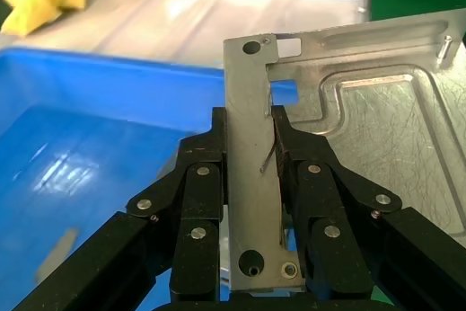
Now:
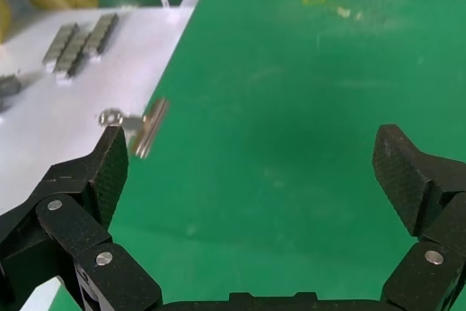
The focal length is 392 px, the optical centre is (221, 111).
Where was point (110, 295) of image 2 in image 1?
on the gripper
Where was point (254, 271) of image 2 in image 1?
out of view
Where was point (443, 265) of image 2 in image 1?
on the gripper
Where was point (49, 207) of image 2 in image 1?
on the gripper
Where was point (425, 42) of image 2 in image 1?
out of view
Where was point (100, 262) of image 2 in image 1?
on the gripper
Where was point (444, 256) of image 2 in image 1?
on the gripper
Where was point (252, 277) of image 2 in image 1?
out of view
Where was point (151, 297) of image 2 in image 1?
on the gripper
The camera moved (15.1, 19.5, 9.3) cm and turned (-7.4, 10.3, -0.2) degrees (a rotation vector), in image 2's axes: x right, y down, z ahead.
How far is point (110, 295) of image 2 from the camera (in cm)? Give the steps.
In image 1: it moves with the camera, so can't triangulate
Estimated depth ≈ 7.8 cm
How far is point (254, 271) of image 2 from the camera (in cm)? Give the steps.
In image 1: out of view, so can't triangulate
Estimated depth ≈ 27.8 cm
